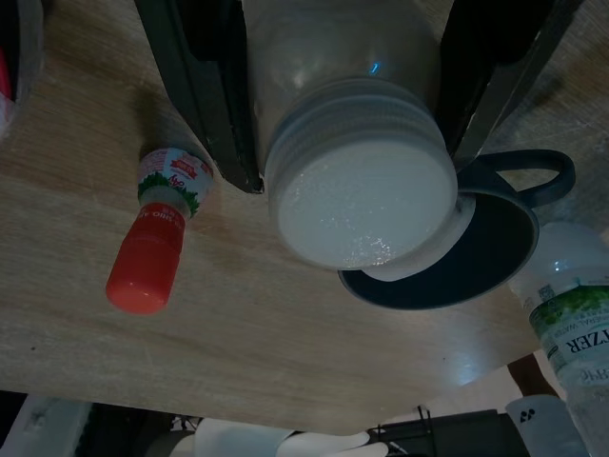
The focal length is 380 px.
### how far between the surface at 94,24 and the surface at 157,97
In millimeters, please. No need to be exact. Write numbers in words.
Thirty-nine millimetres

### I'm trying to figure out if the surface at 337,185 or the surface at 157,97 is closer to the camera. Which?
The surface at 337,185

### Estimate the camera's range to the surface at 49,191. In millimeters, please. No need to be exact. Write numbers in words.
Two hundred thirty-seven millimetres

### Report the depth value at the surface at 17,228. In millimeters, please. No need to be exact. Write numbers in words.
Two hundred sixty-four millimetres

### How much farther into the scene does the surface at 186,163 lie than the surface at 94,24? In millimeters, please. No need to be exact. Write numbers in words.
Fifty-four millimetres

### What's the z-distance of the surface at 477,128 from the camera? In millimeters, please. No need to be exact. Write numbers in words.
Seventy-five millimetres

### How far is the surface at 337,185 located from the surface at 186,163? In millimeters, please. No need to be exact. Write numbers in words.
One hundred sixty-nine millimetres

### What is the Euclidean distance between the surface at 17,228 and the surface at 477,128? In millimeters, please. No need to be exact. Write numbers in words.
Three hundred two millimetres

